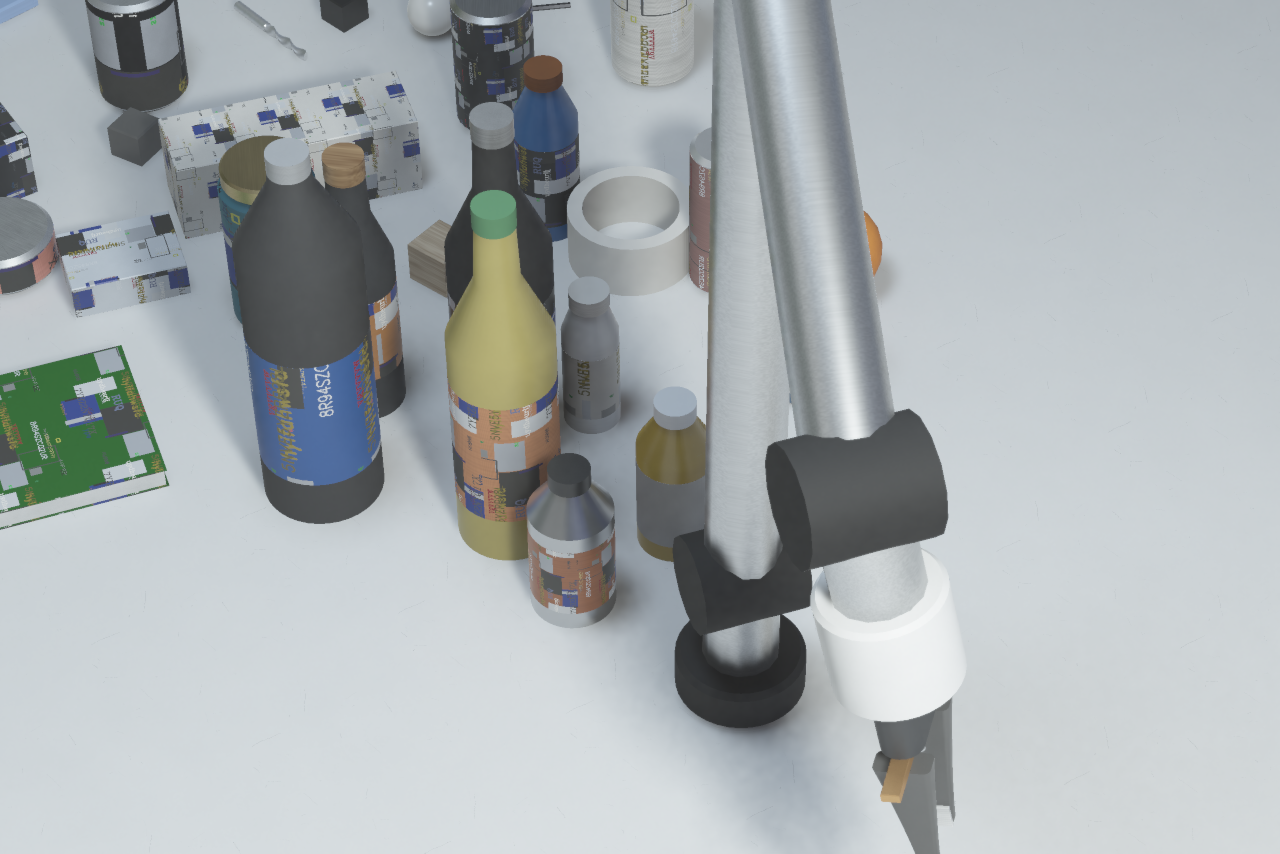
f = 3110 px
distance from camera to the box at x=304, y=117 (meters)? 2.46 m
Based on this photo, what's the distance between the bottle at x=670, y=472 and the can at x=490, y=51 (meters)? 0.49 m
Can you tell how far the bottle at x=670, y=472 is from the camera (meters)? 2.15 m
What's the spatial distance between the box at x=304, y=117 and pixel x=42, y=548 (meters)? 0.44 m
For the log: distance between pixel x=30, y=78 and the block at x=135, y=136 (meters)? 0.16 m
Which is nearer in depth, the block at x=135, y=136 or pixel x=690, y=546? Pixel x=690, y=546
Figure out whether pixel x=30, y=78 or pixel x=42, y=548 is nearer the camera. Pixel x=42, y=548
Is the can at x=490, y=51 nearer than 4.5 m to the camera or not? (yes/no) Yes
